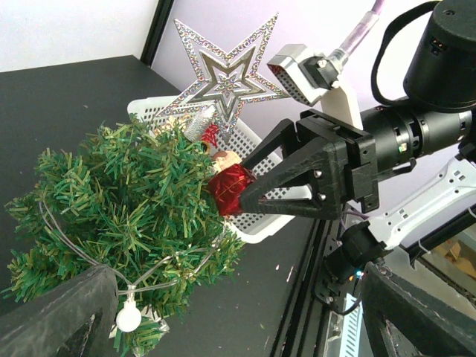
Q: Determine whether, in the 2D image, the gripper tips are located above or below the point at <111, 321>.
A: The gripper tips appear above the point at <111, 321> in the 2D image.
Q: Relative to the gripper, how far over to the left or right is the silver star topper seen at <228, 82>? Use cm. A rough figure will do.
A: 1 centimetre to the left or so.
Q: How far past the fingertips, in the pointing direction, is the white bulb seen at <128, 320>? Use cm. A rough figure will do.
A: 6 centimetres or so.
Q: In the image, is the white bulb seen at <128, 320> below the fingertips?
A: Yes.
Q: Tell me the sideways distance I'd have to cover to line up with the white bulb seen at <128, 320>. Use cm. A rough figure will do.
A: It comes to 7 centimetres to the left.
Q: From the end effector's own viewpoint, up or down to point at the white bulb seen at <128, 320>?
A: Down, in the image.
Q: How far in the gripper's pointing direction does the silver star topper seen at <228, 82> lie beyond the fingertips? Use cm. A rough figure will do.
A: Roughly 12 centimetres.
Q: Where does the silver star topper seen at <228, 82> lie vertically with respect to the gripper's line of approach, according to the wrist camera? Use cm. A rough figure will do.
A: You need 5 centimetres up.
